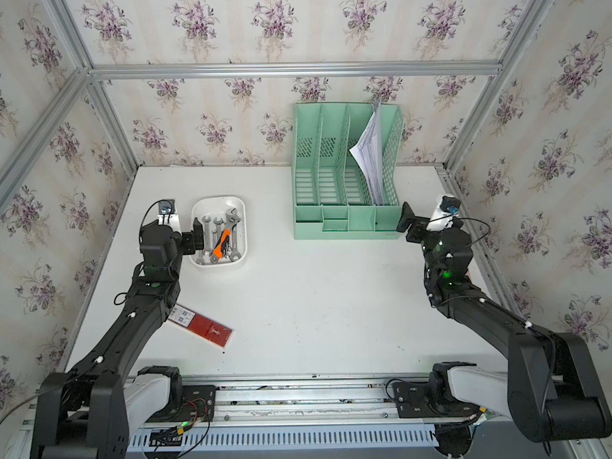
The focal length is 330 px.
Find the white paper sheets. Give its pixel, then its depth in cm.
(367, 148), 90.9 cm
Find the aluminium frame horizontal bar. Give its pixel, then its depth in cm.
(150, 67), 97.4 cm
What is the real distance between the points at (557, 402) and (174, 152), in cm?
117.0
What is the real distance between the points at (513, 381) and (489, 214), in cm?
74.2
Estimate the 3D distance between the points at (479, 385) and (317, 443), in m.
0.359
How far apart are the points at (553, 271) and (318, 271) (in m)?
0.596
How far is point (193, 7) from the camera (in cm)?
86.2
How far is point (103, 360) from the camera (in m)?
0.451
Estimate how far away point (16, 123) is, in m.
0.726
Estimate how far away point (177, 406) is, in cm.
67.2
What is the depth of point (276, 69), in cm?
98.3
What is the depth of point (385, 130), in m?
1.095
